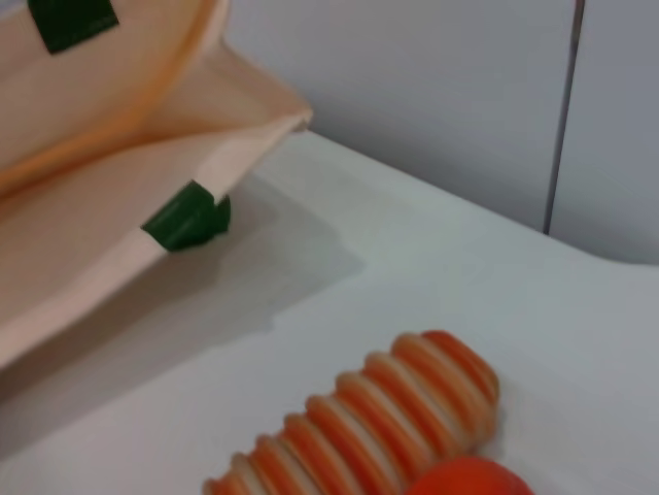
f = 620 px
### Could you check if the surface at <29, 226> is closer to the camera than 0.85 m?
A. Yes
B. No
A. Yes

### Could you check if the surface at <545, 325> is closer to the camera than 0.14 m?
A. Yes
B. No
B. No

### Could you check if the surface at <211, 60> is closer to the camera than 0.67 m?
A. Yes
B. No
A. Yes

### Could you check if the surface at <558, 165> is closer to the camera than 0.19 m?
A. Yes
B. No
B. No

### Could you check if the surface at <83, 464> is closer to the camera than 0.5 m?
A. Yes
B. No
A. Yes

